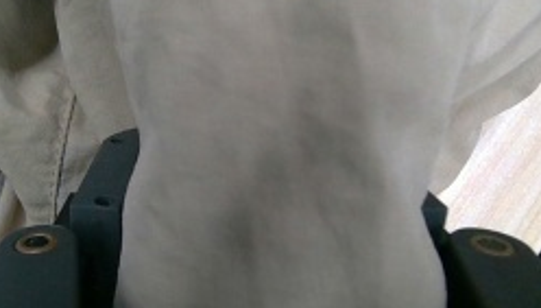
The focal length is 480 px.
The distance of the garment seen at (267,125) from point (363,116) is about 12 mm.
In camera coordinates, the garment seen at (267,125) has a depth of 63 mm.
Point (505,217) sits 186 mm from the camera.
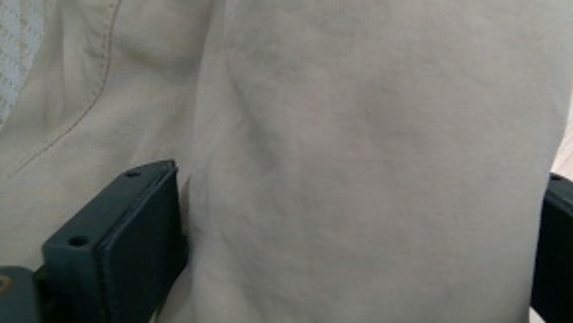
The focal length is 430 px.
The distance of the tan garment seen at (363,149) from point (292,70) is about 16 mm.
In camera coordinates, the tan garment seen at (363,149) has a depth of 63 mm.
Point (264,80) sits 69 mm from the camera.
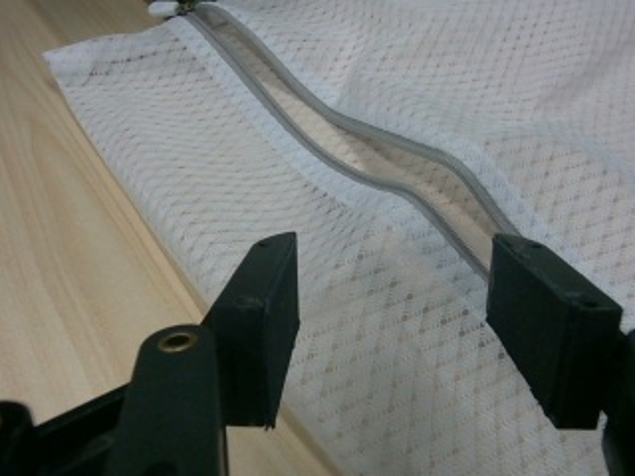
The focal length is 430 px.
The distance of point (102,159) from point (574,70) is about 232 mm.
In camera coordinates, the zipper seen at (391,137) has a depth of 173 mm.
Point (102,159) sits 201 mm from the camera.
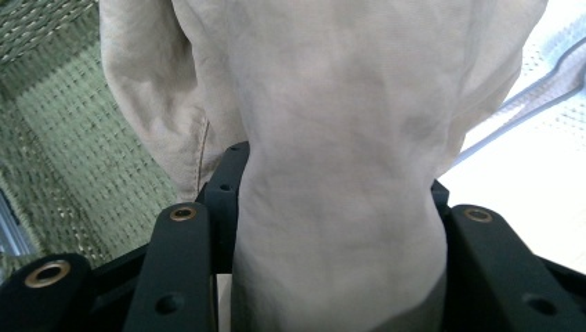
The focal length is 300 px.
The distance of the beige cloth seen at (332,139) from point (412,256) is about 30 mm.
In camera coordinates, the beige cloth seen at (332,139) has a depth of 63 mm.
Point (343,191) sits 64 mm from the camera.
